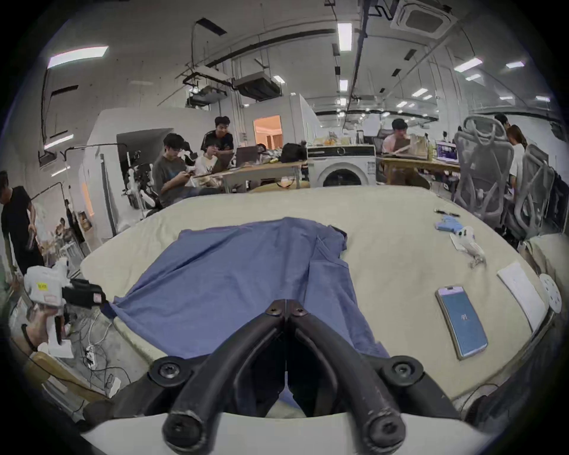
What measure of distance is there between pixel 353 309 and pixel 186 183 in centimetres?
202.4

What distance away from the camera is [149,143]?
12.390ft

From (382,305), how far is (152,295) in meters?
0.478

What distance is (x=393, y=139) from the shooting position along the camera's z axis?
5.460 feet

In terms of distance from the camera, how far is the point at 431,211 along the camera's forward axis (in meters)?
0.524

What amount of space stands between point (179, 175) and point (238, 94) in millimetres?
5765

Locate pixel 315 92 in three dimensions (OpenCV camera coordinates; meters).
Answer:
(1.413, -6.214, 6.024)

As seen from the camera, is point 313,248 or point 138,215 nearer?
point 313,248

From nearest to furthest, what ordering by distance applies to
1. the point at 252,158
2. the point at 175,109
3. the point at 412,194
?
the point at 412,194 < the point at 252,158 < the point at 175,109

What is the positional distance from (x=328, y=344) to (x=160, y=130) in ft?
18.789

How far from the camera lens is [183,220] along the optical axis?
30.74 inches

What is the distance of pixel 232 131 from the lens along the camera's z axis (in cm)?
534.8

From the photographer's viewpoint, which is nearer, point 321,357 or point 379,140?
point 321,357

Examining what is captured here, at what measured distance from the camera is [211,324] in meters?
0.237

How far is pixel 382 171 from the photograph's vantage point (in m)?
1.239

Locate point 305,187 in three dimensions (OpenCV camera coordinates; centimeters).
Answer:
(19.2, -36.6, 150.7)

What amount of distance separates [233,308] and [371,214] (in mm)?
550

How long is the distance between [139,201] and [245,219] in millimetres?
3249

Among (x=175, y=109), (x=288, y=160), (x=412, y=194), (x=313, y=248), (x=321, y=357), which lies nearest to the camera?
(x=321, y=357)

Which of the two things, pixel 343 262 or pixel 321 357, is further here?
pixel 343 262

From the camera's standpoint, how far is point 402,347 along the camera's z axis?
15.6 centimetres

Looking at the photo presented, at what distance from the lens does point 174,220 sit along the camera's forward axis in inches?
31.14

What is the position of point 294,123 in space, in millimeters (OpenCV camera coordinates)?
(376, -3779, 5376)
